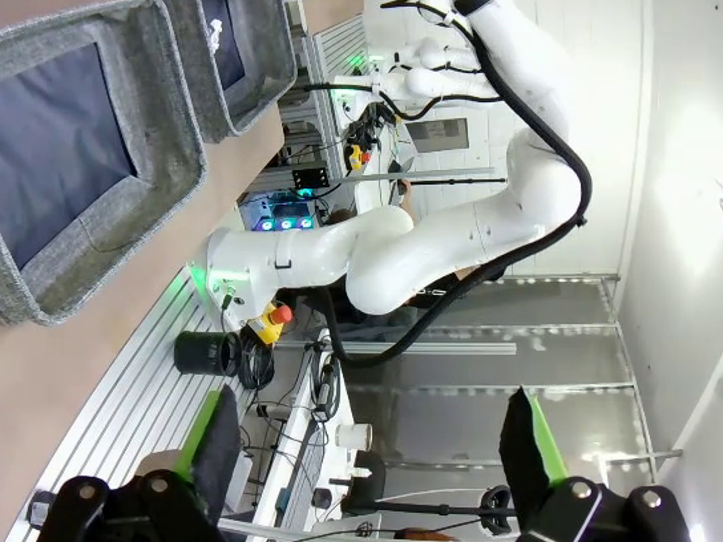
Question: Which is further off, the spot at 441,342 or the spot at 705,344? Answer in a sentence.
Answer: The spot at 441,342 is further away.

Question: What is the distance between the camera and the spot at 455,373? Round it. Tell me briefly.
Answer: 3.4 metres from the camera.

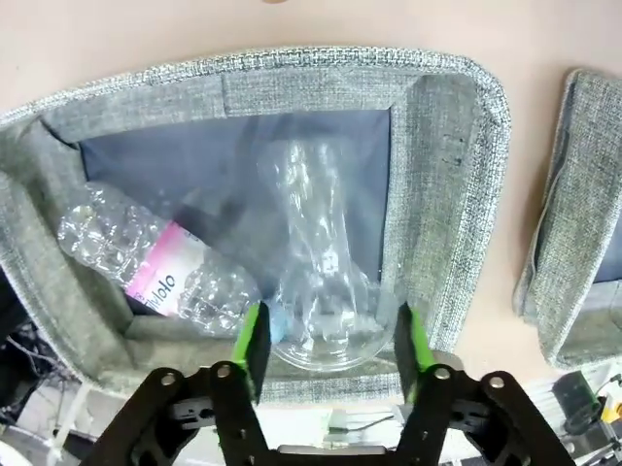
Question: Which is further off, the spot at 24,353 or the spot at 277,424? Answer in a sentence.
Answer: The spot at 24,353 is further away.

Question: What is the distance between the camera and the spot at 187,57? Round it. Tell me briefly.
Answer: 0.2 metres from the camera.

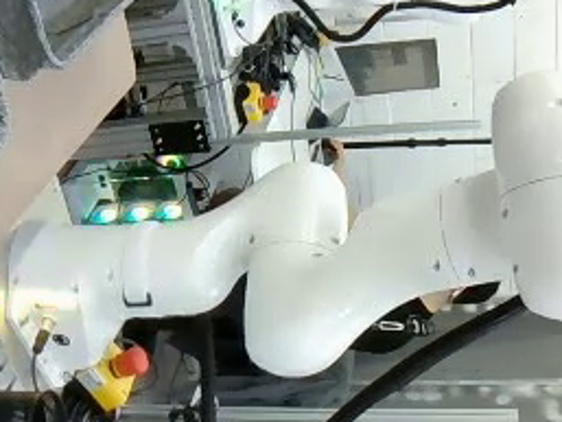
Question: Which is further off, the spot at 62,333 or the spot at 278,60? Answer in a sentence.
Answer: The spot at 278,60 is further away.

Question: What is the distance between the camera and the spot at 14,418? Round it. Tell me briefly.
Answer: 0.8 metres from the camera.

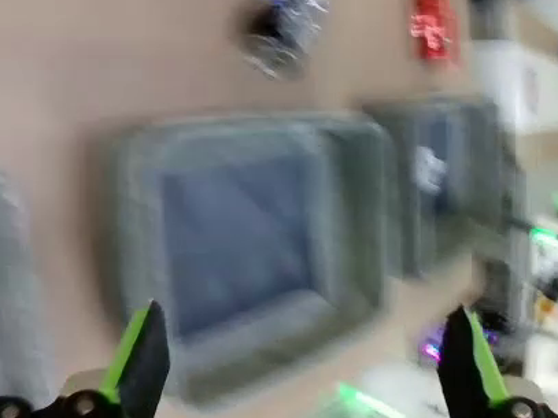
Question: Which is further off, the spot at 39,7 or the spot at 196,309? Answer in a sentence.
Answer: The spot at 196,309 is further away.

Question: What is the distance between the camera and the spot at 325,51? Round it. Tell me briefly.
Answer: 0.6 metres from the camera.

